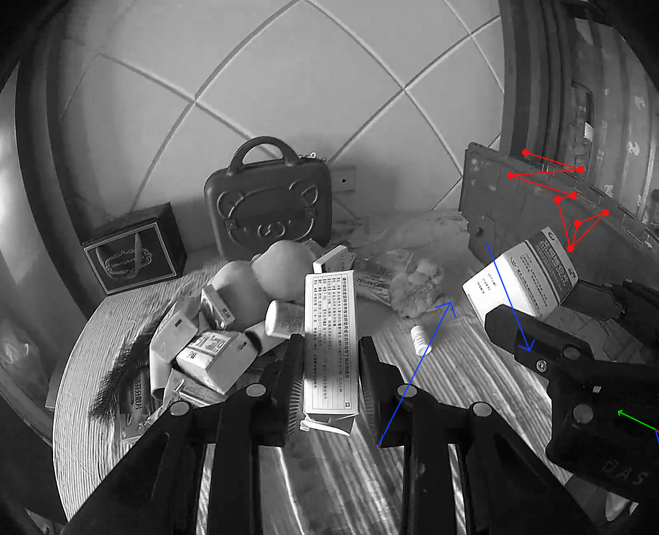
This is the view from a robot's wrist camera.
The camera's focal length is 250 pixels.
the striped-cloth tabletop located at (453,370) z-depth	14.4 inches.
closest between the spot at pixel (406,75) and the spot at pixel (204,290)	The spot at pixel (204,290).
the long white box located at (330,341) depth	4.5 inches.
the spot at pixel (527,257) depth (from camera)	3.5 inches.
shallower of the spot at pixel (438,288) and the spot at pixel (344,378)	The spot at pixel (344,378).
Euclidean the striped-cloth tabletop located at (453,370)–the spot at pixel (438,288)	6.0 inches.
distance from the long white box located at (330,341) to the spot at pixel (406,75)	32.0 inches.
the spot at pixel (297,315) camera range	13.8 inches.
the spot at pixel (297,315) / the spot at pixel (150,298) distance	17.6 inches.
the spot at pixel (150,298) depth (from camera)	20.8 inches.
